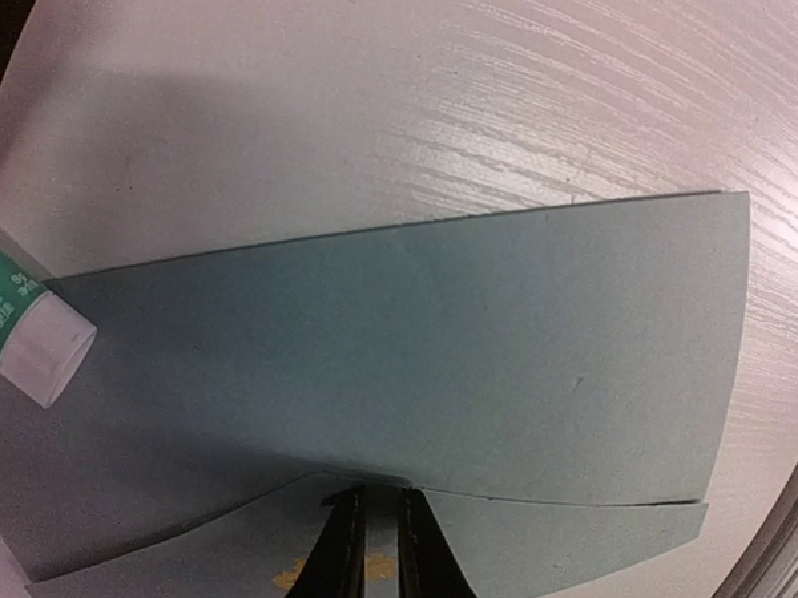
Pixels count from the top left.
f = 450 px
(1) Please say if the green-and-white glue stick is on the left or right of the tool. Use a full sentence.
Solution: The green-and-white glue stick lies to the gripper's left.
